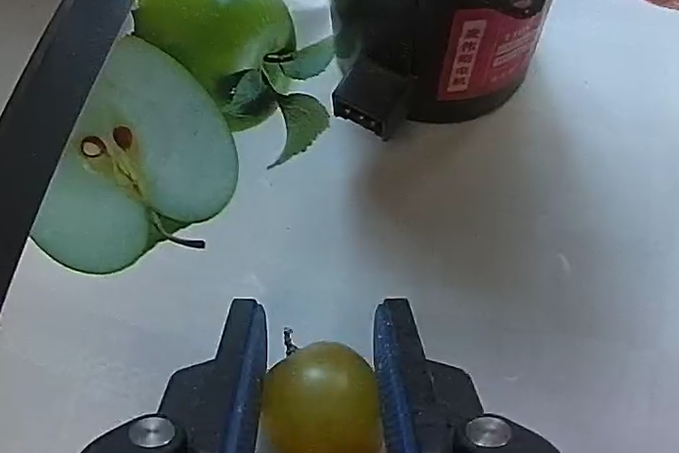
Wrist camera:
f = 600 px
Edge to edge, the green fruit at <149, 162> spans 4.0 cm.
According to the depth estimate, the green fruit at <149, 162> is 14.2 cm from the camera.
